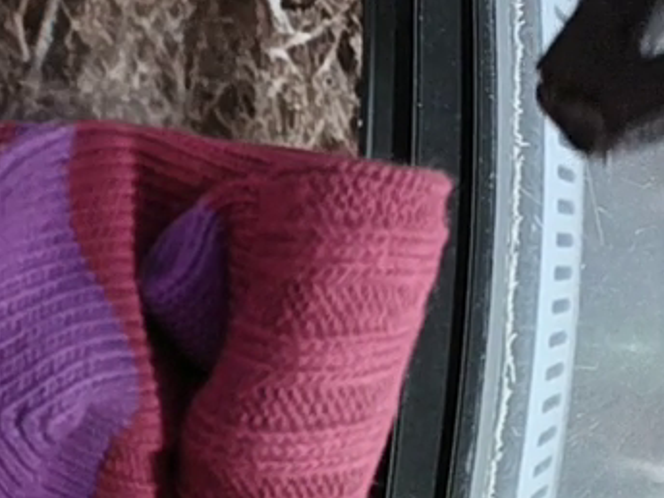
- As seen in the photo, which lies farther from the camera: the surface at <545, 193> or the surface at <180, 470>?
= surface at <545, 193>
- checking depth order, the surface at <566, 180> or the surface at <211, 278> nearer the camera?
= surface at <211, 278>
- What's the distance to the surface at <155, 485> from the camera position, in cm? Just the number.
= 7.7
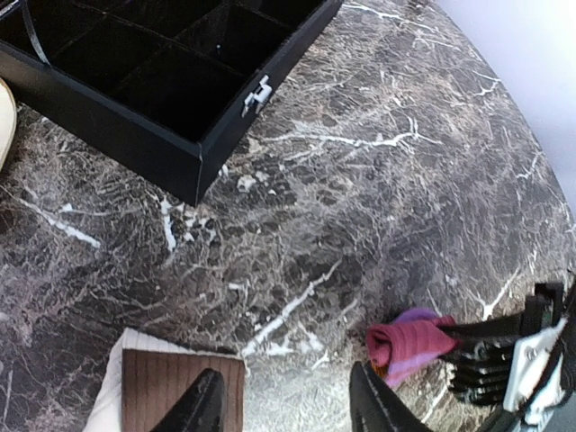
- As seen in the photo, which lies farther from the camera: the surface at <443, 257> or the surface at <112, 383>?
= surface at <443, 257>
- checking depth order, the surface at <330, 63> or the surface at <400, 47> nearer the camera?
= surface at <330, 63>
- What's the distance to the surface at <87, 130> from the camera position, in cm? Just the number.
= 19.0
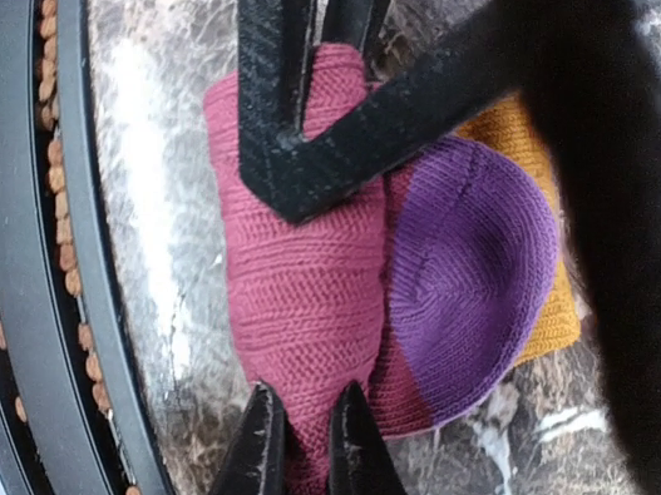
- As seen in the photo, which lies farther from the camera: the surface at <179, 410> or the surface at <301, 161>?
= surface at <179, 410>
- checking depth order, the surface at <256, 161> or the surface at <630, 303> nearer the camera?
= surface at <256, 161>
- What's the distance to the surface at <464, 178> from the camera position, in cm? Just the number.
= 9.2
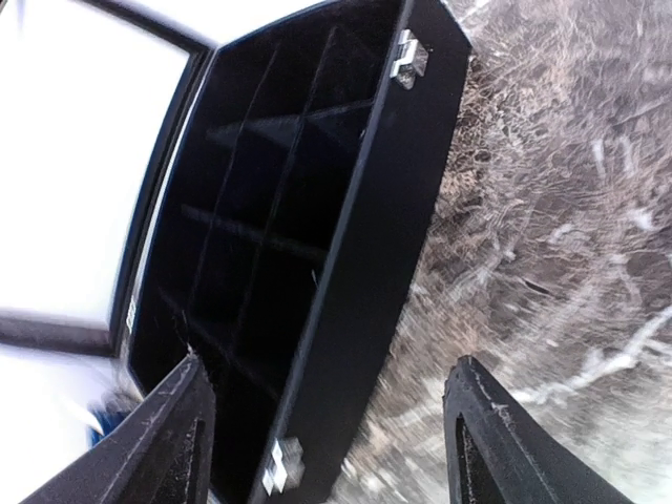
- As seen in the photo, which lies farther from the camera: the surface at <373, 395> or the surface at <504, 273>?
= surface at <373, 395>
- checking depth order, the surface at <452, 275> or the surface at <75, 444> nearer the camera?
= surface at <452, 275>
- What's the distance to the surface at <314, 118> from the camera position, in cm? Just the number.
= 22.2
